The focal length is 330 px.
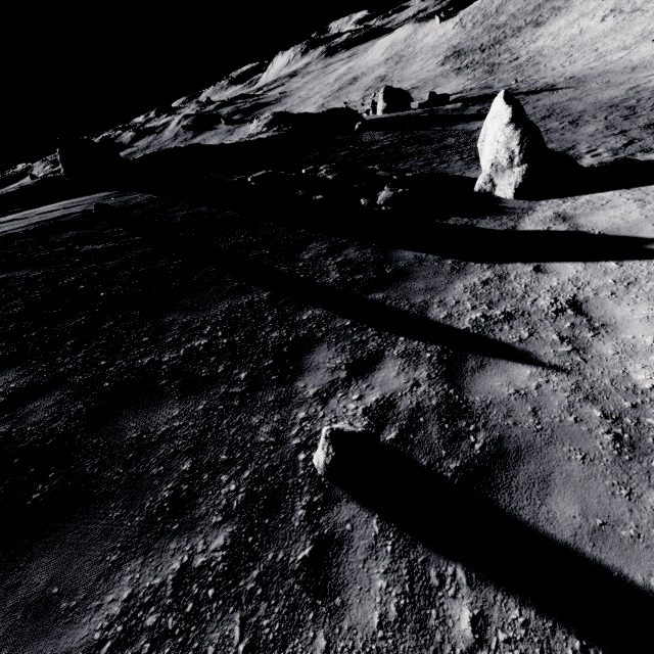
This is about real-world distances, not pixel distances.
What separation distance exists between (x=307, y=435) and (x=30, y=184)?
70.1 ft

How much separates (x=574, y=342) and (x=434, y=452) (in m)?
2.63

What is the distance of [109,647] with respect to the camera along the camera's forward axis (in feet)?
7.29

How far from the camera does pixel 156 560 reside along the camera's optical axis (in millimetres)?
2641

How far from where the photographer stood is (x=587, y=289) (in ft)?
16.8

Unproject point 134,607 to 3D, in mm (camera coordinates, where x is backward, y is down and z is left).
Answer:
(-2396, 2056, 1412)

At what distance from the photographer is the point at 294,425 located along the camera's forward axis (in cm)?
368

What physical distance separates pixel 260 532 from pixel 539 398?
10.4 feet

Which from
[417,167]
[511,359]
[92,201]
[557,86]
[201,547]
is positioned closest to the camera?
[201,547]

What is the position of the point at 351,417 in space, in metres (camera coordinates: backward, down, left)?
(-3.68, 1.02, -0.27)

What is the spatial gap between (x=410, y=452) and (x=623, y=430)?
206 cm

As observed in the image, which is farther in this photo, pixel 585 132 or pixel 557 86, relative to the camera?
pixel 557 86

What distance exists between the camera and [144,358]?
469 cm

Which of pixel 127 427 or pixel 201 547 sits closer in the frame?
pixel 201 547

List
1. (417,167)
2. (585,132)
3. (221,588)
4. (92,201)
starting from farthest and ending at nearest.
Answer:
(585,132) → (417,167) → (92,201) → (221,588)

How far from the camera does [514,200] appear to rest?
9555 millimetres

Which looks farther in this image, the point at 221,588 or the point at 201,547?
the point at 201,547

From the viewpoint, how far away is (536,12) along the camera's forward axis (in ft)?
256

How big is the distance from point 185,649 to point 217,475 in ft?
4.09

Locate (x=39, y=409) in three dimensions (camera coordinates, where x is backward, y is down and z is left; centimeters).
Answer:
(-395, 99, 347)

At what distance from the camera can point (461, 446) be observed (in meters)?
3.23

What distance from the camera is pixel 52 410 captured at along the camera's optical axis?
3.93 m

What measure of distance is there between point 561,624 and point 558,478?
109 centimetres
